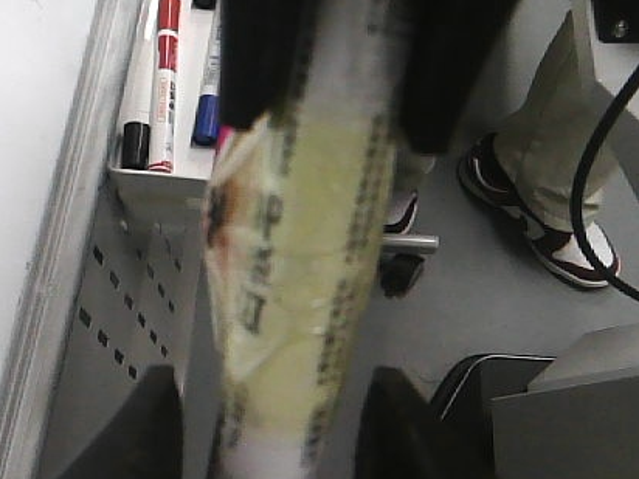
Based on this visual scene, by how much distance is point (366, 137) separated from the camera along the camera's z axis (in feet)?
0.271

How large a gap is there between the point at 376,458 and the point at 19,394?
0.601 feet

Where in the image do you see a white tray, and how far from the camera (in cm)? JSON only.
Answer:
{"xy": [155, 182], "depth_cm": 45.1}

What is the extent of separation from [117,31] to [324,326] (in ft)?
0.851

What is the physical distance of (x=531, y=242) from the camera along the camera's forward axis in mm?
1178

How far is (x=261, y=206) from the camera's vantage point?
8.8cm

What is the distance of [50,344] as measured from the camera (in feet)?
0.862

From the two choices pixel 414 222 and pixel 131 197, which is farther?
pixel 414 222

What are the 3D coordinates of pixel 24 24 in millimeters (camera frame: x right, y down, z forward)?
(-112, -82, 283)

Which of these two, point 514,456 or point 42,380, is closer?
point 42,380

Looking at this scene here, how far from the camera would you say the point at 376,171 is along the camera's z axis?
3.36 inches

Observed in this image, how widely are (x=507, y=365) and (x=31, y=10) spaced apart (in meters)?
0.820

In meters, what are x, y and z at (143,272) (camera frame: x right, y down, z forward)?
(-0.131, 0.024, 0.562)

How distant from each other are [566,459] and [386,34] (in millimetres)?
703

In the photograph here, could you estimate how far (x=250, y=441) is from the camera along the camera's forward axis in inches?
3.86

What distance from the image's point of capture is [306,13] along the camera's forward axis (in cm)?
7.9

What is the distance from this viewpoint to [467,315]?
1157 mm

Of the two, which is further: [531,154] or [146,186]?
[531,154]
